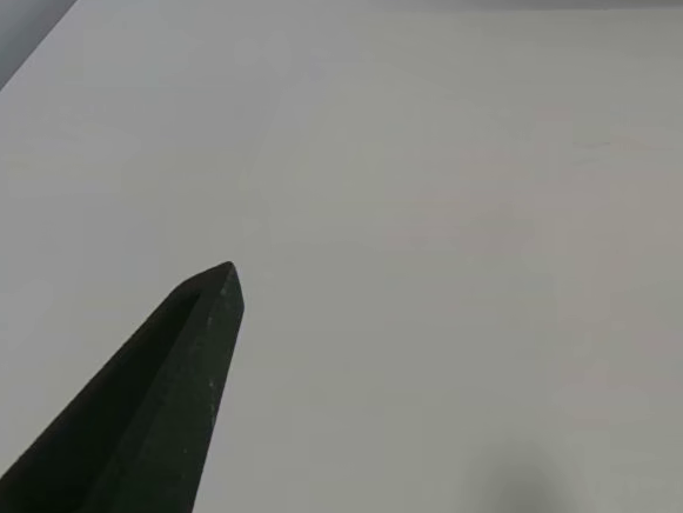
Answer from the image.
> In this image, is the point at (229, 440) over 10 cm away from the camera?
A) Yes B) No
A
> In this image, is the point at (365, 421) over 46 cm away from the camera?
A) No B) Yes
A
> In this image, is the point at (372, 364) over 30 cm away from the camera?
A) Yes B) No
B
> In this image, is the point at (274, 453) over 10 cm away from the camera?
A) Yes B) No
A
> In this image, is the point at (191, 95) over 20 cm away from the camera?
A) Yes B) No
A
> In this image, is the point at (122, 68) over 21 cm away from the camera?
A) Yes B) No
A
